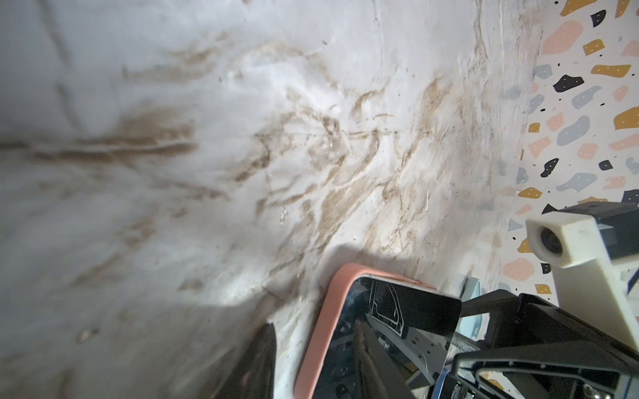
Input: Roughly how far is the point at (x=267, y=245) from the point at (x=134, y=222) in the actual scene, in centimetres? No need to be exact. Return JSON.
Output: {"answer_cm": 4}
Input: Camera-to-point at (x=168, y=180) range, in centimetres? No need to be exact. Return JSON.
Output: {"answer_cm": 6}
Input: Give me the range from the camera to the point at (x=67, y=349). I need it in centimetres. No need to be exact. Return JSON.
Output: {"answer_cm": 6}
